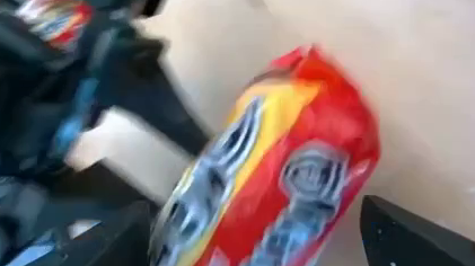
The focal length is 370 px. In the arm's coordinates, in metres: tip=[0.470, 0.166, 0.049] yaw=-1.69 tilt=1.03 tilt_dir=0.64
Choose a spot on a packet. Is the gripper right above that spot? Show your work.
Packet: pixel (264, 200)
Spot straight below the gripper: (251, 217)
Error right in the picture ≈ 0.016 m
Error up in the picture ≈ 0.001 m
Picture right, in the arm's axes = (cos(yaw), sin(yaw)) = (cos(-1.69), sin(-1.69)) = (-0.119, -0.993)
Picture up, in the arm's axes = (-sin(yaw), cos(yaw)) = (0.993, -0.119)
Move = error right · picture right + error up · picture up = 0.016 · (-0.119, -0.993) + 0.001 · (0.993, -0.119) = (-0.001, -0.016) m
New position = tip + move = (0.470, 0.166) + (-0.001, -0.016) = (0.469, 0.150) m
Length of the move = √((-0.001)² + (-0.016)²) = 0.016 m
Lined up (within 0.02 m)? 0.016 < 0.02, so yes
